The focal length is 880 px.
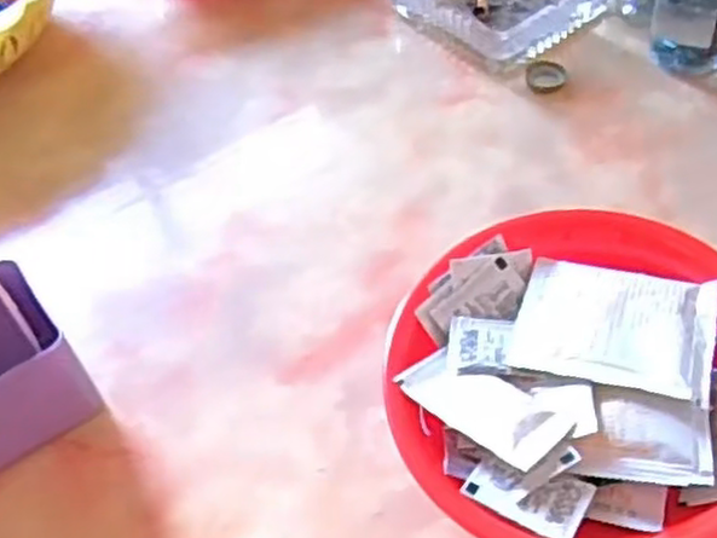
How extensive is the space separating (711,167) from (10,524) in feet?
1.39

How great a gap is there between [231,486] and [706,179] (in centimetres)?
32.5

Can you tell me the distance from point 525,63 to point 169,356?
29.7cm

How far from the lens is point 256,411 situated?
453 mm

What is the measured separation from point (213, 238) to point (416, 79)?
0.590 ft

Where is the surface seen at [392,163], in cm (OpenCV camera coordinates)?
(2.4, -6.5, 54.8)

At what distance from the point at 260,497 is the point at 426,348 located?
103 mm

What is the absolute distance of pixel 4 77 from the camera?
616mm

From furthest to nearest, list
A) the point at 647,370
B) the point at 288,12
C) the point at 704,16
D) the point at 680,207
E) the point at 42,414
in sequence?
1. the point at 288,12
2. the point at 704,16
3. the point at 680,207
4. the point at 42,414
5. the point at 647,370

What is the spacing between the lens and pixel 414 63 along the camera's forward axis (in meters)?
0.60

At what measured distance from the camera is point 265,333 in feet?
1.58

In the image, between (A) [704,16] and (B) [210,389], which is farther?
(A) [704,16]

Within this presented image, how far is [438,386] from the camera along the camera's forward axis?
40.5 centimetres

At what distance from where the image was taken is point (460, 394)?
0.40 meters

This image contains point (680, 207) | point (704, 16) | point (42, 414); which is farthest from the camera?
point (704, 16)

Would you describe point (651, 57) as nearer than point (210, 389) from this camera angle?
No

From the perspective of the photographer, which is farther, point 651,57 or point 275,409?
point 651,57

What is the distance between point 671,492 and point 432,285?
15.2 cm

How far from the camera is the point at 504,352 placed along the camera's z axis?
0.41m

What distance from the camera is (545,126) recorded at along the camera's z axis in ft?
1.83

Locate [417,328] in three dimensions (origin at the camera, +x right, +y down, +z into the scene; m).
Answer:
(0.031, 0.029, 0.428)

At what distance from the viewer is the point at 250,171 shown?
1.828 feet

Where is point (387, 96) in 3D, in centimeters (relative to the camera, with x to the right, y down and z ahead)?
(2.2, -11.4, 58.9)
